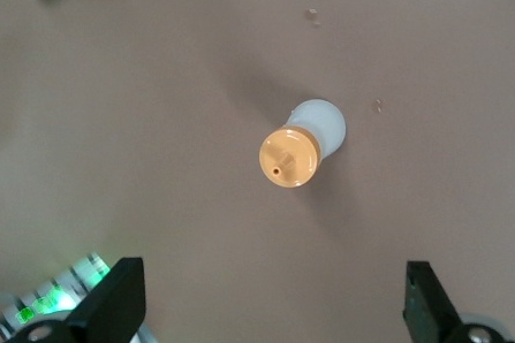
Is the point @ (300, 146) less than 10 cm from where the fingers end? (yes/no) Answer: No.
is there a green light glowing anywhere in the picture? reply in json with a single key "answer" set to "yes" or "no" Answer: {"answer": "yes"}
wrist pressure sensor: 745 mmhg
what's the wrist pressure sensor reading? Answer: 745 mmhg
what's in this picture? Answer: a small object with a shiny orange part and a pale bluish-white part sits on a plain greyish-beige surface, with two black gripper fingers at the bottom edge.
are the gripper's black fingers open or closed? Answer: open
